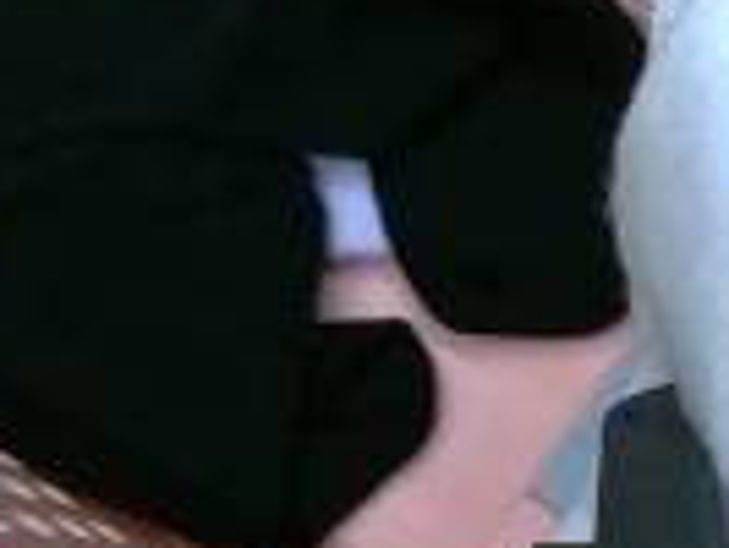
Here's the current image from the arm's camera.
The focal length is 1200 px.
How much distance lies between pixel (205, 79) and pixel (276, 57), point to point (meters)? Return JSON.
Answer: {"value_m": 0.017}
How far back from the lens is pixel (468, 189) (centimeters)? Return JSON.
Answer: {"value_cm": 29.3}
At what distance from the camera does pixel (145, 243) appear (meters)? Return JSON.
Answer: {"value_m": 0.292}
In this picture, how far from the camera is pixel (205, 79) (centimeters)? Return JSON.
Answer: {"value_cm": 29.6}
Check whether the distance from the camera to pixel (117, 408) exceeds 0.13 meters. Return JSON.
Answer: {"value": true}
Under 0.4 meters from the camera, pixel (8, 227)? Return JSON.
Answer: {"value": true}
